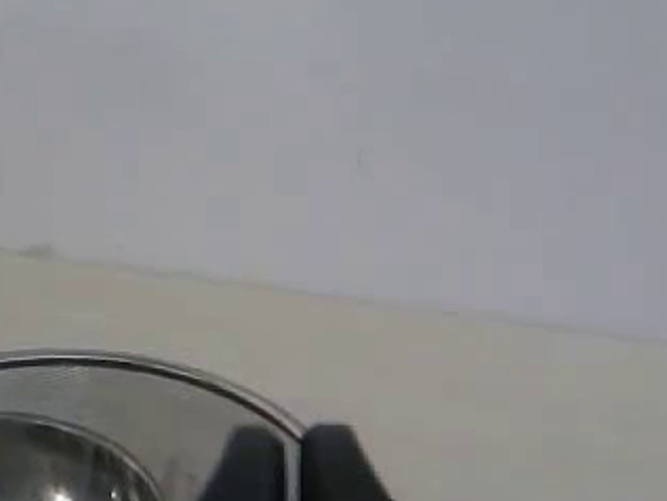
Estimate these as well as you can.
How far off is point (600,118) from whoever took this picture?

around 58.7cm

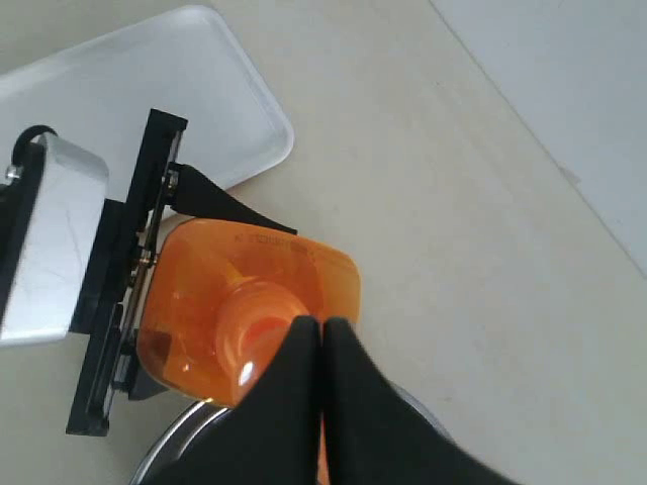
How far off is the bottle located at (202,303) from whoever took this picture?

around 20.7cm

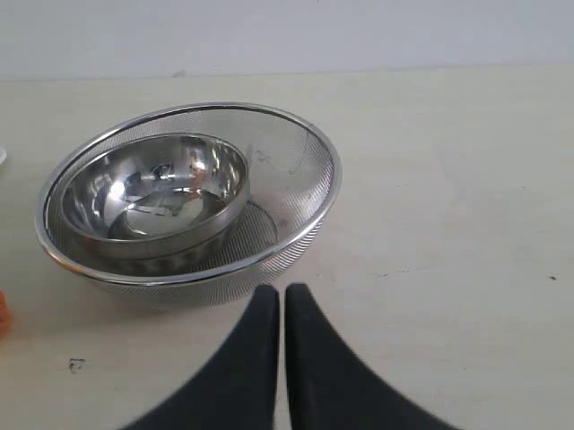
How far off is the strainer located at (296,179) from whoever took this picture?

around 34.7cm

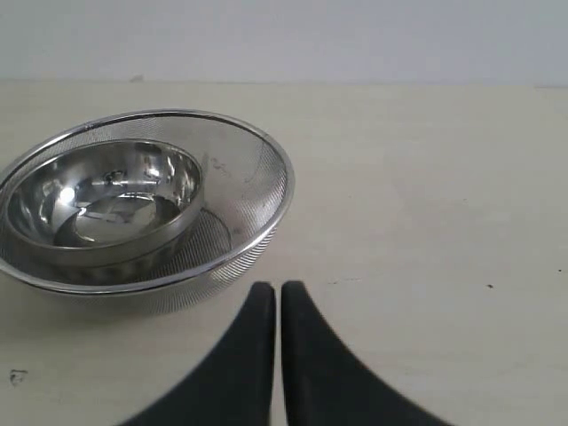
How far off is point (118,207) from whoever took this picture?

around 32.7cm

